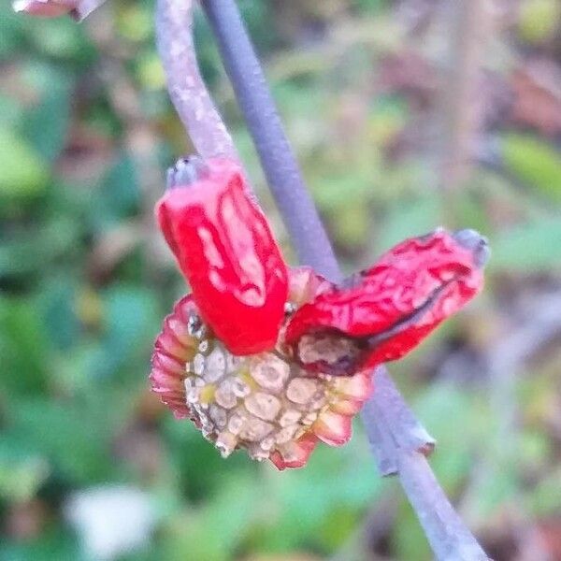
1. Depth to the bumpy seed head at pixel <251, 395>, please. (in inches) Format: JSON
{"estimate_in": 4.1}
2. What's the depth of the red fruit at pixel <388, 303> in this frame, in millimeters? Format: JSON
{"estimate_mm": 97}
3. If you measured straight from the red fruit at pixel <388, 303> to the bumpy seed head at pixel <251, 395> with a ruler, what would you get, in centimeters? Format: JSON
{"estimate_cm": 1.3}
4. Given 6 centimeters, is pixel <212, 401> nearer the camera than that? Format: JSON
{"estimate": false}
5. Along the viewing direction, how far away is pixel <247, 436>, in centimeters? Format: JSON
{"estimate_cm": 10.6}
